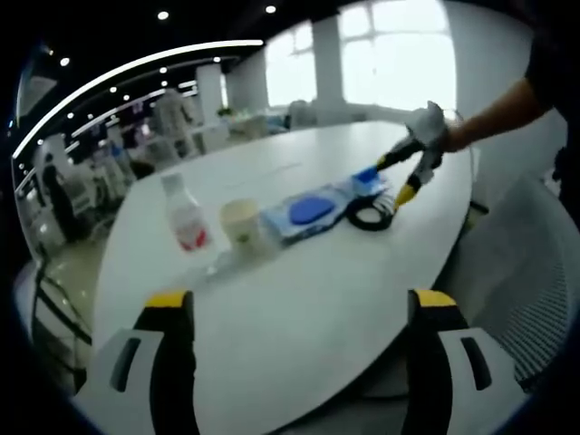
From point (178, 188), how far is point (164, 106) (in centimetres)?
257.9

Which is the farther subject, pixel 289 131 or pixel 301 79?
pixel 301 79

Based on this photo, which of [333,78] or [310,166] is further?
[333,78]

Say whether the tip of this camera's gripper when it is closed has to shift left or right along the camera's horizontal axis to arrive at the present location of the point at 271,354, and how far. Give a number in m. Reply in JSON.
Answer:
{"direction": "left", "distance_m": 0.029}

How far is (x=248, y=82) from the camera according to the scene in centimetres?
428.1

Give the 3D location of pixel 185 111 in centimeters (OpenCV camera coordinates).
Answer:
(-152.3, -138.5, 200.7)

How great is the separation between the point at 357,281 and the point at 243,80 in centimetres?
591.8

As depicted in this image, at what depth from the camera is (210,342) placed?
190 millimetres

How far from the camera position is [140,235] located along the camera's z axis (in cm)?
38.7

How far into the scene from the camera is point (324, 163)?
0.688 meters

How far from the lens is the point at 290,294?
0.256 m

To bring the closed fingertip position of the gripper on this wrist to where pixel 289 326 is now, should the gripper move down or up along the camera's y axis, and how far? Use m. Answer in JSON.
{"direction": "down", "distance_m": 0.093}

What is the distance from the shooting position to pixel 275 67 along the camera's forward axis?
3.414 metres

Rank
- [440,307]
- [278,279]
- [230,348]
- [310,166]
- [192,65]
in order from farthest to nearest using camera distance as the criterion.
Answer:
[192,65] > [310,166] > [278,279] > [230,348] > [440,307]

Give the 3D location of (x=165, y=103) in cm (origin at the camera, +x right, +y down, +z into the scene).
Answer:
(-171.8, -142.1, 174.7)

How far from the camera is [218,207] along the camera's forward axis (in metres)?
0.471

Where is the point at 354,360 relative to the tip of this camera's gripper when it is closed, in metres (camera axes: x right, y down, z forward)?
(0.068, 0.119, 0.042)

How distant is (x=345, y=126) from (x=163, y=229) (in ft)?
4.860

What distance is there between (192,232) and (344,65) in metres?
3.190

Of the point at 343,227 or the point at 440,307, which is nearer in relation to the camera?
the point at 440,307

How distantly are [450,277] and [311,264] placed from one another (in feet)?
0.818

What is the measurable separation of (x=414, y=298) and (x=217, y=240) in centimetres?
36.2

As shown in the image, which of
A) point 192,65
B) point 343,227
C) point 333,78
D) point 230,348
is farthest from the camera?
point 192,65

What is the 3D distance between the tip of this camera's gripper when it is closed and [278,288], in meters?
0.156

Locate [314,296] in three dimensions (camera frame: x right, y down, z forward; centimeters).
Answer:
(2.4, 11.7, 25.1)

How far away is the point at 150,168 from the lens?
1749 mm

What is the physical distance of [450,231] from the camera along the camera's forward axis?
322mm
